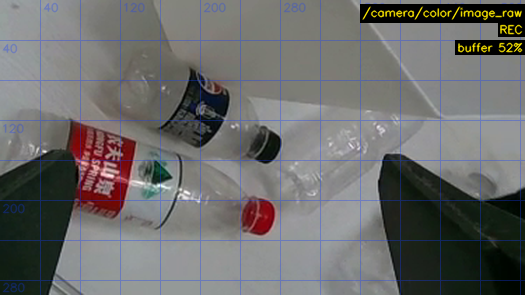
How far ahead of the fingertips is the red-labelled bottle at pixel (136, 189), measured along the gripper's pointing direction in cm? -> 12.5 cm
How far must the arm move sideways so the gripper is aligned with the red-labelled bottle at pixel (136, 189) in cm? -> left 7.5 cm
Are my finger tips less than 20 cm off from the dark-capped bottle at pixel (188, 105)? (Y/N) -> N
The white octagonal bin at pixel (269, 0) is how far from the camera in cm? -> 27.0 cm
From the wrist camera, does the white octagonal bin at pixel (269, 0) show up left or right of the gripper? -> right
